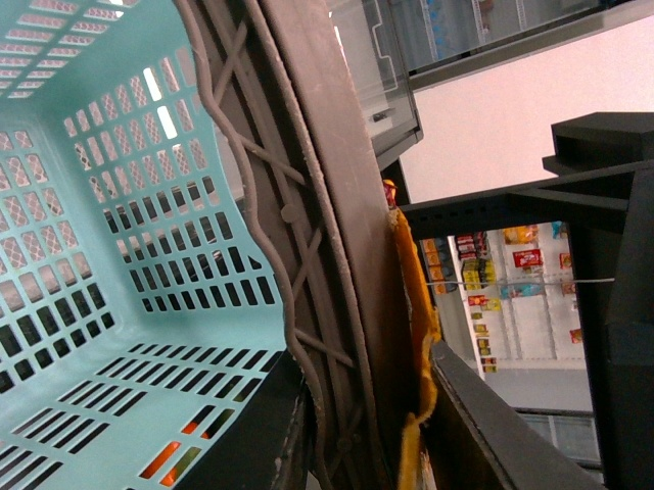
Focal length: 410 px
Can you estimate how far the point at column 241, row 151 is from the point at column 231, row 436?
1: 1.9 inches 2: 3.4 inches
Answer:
1
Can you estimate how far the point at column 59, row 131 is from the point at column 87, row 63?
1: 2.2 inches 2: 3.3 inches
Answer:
2
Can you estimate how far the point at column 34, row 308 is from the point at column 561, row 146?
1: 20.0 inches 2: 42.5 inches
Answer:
2
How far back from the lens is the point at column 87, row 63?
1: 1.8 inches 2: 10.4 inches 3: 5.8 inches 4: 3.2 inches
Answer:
2
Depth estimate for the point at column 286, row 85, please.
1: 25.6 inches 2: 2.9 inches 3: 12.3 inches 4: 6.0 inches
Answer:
2
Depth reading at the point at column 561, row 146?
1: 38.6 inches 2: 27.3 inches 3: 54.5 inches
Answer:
1
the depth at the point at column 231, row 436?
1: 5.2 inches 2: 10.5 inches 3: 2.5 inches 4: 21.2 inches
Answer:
3
